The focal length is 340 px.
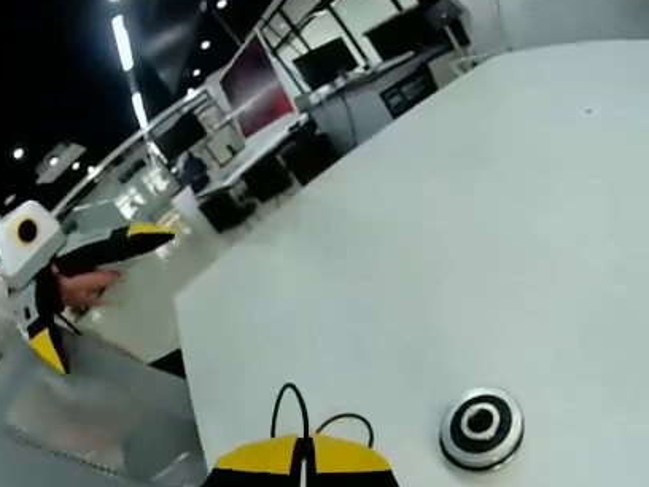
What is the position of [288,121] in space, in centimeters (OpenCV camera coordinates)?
(-7.8, -27.8, 72.7)

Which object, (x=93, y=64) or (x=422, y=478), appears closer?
(x=422, y=478)

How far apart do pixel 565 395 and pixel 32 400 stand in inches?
15.38

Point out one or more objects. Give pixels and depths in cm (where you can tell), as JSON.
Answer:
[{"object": "ring", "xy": [288, 406]}, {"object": "wheel", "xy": [482, 430], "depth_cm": 12.5}]

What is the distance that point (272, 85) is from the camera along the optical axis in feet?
2.298

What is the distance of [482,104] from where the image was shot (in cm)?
54.9

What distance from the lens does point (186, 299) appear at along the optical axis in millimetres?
531

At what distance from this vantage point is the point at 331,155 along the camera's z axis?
8.612 ft

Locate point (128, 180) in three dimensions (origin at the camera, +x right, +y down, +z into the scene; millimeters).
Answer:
(-2978, -1020, 4467)

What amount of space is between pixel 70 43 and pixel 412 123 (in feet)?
10.463

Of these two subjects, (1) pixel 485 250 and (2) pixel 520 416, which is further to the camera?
(1) pixel 485 250

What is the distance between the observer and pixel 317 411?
8.32 inches

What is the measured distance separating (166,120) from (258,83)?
4.873m

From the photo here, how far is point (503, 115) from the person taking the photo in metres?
0.455

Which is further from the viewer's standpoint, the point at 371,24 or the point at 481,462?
the point at 371,24

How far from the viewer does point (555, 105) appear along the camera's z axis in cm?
38.9

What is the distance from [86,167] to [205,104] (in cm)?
218.5

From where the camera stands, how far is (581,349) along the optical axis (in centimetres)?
14.1
